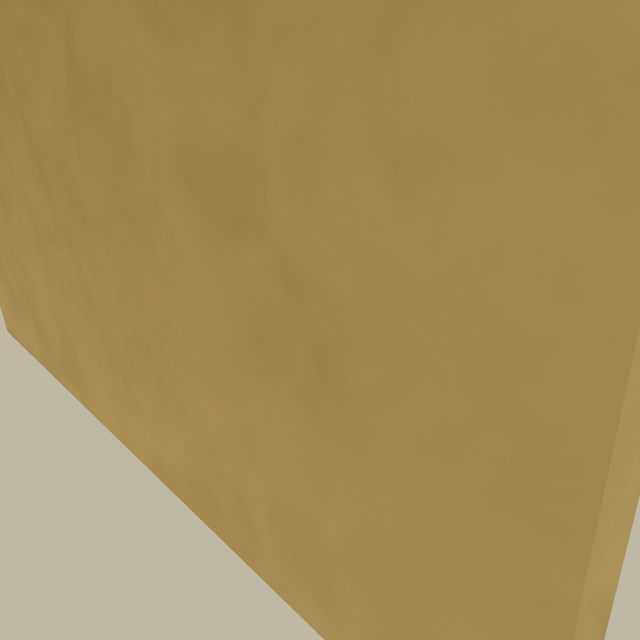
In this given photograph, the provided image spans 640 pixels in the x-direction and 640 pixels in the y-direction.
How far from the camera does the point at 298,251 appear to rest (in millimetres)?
1207

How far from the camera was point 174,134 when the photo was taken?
143.5 centimetres

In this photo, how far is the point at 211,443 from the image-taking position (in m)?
1.86

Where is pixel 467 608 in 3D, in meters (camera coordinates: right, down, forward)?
(0.301, 0.589, 1.157)

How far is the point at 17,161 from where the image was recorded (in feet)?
8.15

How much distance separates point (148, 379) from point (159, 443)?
29.7 centimetres

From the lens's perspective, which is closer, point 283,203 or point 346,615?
point 283,203

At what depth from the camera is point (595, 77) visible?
2.225 ft

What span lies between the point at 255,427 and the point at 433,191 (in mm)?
936

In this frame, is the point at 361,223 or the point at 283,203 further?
the point at 283,203

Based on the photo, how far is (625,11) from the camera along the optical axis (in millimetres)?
635

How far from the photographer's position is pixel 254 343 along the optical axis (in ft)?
4.79

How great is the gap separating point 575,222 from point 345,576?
1.12 m

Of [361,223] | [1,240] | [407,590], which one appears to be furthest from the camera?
[1,240]

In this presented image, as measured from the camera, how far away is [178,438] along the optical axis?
207.3 centimetres

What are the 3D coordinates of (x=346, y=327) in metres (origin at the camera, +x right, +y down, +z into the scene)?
(0.055, 0.015, 1.167)

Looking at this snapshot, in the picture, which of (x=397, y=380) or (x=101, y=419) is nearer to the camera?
(x=397, y=380)

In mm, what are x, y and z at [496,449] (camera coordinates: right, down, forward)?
(302, 222, 970)

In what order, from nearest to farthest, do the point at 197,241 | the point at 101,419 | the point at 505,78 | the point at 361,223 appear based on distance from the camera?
the point at 505,78, the point at 361,223, the point at 197,241, the point at 101,419

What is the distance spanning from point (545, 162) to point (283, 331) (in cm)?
74.4

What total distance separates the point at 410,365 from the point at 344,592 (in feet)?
2.60

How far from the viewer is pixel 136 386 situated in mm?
2239

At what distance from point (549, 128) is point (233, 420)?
1233 millimetres
